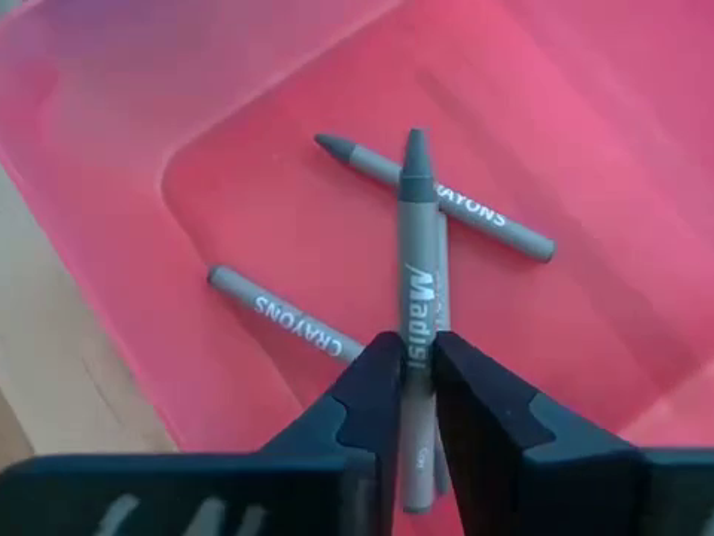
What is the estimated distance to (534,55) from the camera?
17.0 cm

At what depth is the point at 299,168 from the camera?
168 millimetres

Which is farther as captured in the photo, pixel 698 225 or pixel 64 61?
pixel 64 61

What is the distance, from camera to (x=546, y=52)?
0.170 m

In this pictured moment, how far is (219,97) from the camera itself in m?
0.173

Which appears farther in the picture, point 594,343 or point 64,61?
point 64,61

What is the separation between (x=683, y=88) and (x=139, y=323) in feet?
0.672

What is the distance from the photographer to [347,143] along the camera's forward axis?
16.5cm

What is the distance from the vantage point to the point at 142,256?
0.543ft

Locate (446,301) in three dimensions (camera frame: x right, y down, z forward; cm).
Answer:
(2.9, 1.1, 15.6)

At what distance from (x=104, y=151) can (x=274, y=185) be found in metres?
0.062

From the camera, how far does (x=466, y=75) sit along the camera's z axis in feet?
0.557

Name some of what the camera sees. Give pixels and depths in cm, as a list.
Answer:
- pink bin [69,134]: 17.4 cm
- crayon [411,283]: 10.1 cm

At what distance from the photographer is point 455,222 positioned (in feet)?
0.531

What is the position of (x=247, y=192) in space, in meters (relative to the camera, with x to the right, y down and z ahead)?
(-0.037, -0.026, 0.167)

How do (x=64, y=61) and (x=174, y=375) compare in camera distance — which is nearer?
(x=174, y=375)

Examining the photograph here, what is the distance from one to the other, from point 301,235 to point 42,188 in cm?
9.3

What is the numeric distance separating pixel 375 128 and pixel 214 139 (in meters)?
0.057
